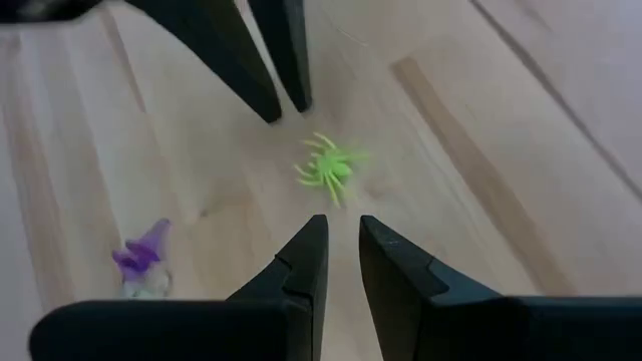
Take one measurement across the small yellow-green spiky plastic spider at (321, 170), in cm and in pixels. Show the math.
Actual size ≈ 2.1 cm
Opposite edges: (314, 186), (335, 145)
Apparent size = √((335 - 314)² + (186 - 145)²) = 46 px
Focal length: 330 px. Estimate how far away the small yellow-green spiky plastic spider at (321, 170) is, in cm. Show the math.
Distance from the camera = focal length · actual size / apparent size = 330 · 2.1 / 46 = 15.1 cm
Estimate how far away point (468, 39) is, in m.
0.138
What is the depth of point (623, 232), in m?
0.110
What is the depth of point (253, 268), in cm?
15.6
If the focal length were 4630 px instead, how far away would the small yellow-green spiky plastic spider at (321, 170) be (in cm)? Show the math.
Distance from the camera = focal length · actual size / apparent size = 4630 · 2.1 / 46 = 211.4 cm
